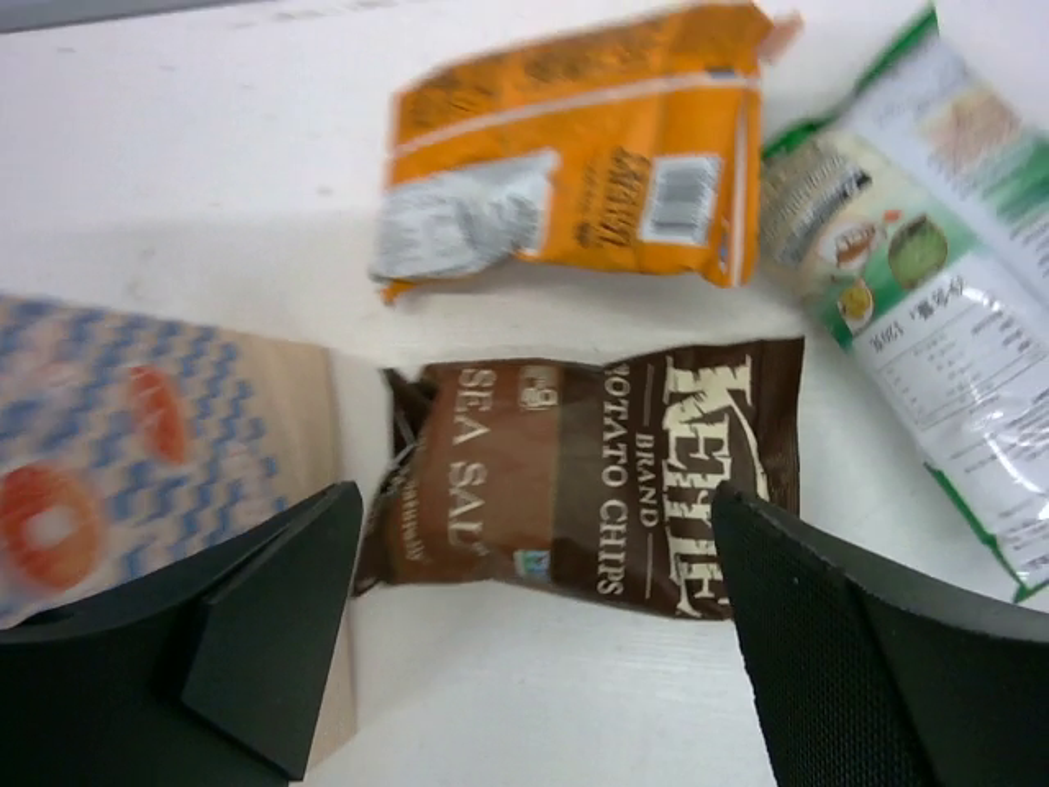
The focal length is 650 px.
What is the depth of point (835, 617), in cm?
8.6
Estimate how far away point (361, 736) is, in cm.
44.5
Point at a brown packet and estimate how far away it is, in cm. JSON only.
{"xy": [559, 476], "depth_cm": 36.4}
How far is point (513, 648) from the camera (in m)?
0.422
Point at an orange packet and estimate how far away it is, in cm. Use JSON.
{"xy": [595, 148], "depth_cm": 32.8}
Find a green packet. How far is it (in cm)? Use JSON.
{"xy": [905, 200], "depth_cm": 30.2}
